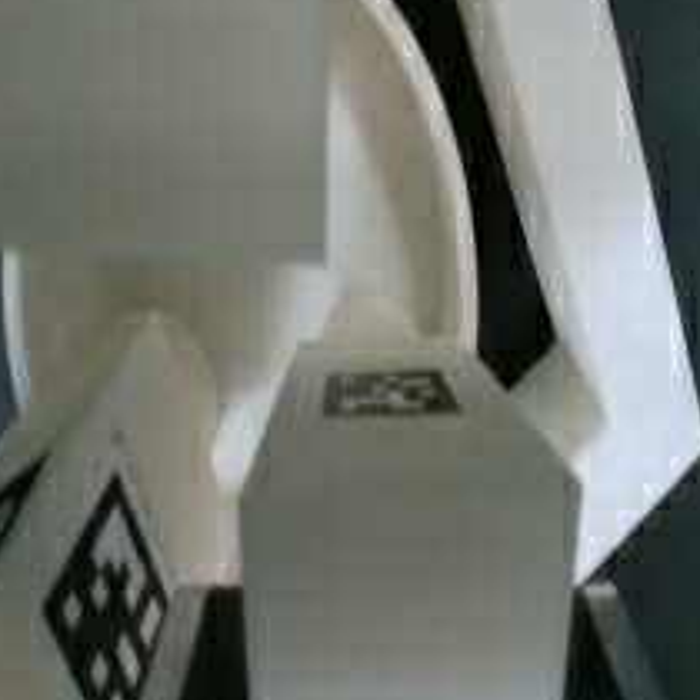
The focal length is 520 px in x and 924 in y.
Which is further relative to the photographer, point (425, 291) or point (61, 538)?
point (425, 291)

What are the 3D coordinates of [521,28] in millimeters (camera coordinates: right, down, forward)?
(34, -36, 105)

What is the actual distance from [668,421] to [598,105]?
5.0 cm

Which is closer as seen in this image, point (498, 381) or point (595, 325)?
point (595, 325)

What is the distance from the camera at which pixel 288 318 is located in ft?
0.451

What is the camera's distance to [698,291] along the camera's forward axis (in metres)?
0.153

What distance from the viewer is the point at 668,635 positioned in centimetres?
18.1

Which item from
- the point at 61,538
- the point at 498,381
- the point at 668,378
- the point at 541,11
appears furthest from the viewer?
the point at 498,381

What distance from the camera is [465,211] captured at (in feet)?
0.406

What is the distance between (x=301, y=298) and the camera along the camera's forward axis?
13.6 cm

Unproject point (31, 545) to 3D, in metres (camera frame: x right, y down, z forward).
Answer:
(-0.046, 0.016, 0.077)

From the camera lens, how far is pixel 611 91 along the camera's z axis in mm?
109

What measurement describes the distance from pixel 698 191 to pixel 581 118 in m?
0.062

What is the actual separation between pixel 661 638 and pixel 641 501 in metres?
0.069

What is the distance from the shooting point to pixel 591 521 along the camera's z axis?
13.2 centimetres

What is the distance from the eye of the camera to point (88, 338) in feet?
0.425

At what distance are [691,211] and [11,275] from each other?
17.4cm

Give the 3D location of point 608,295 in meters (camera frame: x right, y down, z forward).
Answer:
(0.059, -0.007, 0.119)

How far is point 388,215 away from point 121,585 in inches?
3.02

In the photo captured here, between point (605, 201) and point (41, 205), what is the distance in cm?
10.7

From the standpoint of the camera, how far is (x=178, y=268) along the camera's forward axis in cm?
13.2

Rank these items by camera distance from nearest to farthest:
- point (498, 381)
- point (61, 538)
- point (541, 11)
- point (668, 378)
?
point (61, 538)
point (541, 11)
point (668, 378)
point (498, 381)

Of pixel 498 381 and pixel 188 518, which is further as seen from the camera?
pixel 498 381
